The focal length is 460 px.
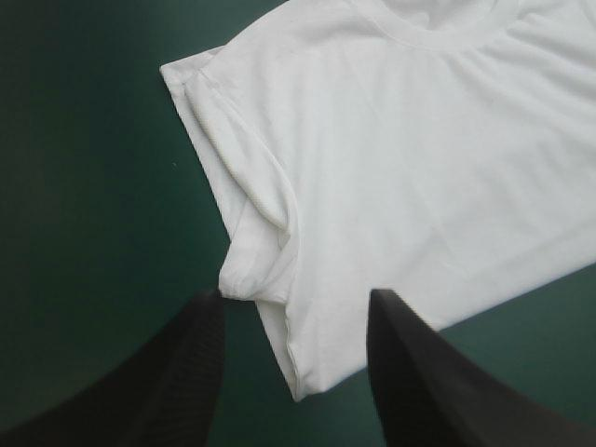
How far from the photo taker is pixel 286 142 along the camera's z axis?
42.1cm

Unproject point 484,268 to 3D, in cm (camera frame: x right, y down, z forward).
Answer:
(15.9, 5.7, 38.8)

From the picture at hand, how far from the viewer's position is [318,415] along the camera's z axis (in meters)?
0.357

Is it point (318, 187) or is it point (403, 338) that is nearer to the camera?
point (403, 338)

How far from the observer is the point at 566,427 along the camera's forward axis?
2.45 inches

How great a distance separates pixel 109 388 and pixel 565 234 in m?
0.414

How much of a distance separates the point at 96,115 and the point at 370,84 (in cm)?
25.7

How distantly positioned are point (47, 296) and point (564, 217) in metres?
0.441

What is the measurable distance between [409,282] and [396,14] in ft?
0.867

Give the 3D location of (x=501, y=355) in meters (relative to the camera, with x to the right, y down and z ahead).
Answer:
(0.164, 0.123, 0.368)

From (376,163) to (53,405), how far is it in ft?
1.077

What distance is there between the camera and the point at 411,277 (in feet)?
1.264

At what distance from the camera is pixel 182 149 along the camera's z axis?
42.0cm

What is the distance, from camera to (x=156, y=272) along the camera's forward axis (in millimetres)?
388

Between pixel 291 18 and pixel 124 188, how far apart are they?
0.756 feet

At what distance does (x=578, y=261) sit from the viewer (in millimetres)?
390

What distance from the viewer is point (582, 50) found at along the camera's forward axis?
44.6 cm

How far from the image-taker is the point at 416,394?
8.0 centimetres

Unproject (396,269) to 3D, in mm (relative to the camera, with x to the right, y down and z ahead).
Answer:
(86, 58, 388)

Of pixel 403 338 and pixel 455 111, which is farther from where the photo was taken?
pixel 455 111
